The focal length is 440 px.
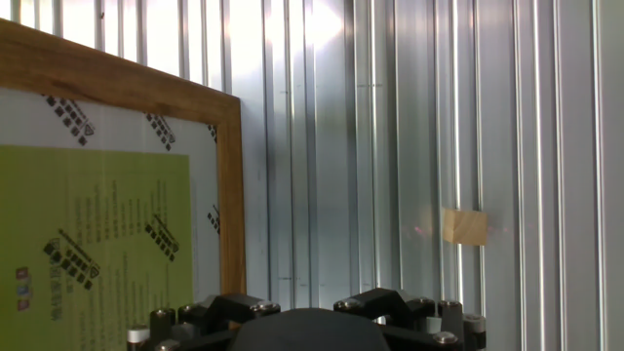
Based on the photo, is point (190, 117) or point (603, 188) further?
point (603, 188)

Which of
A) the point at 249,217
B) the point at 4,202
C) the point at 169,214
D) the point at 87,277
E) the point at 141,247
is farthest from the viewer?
the point at 249,217

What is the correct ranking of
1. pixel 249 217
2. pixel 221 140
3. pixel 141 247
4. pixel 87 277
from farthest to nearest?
pixel 249 217 > pixel 221 140 > pixel 141 247 > pixel 87 277

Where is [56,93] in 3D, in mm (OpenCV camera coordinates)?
(-138, -42, 236)

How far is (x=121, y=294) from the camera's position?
0.280 meters

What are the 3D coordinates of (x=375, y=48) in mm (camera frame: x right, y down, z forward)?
(59, -120, 429)

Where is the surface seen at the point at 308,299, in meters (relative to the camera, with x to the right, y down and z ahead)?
(-0.006, 0.125, 0.429)

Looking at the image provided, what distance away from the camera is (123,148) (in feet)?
0.938

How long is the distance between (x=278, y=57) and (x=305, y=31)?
0.036 metres

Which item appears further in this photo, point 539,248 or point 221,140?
point 539,248

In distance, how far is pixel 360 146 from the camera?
1.409 feet

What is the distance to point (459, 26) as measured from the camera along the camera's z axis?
43.0cm

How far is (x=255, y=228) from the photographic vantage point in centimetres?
42.8

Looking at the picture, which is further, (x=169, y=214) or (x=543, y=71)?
(x=543, y=71)

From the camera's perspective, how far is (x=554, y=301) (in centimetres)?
43.1

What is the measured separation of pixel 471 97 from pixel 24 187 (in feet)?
1.221

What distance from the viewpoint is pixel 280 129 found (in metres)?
0.429

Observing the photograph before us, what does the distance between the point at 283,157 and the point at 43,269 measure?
238 mm

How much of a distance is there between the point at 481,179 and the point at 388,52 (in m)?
0.154

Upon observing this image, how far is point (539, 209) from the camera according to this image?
16.97 inches

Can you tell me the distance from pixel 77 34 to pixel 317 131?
0.808ft

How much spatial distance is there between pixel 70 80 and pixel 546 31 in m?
0.414

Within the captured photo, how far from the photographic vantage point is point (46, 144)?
0.757 ft
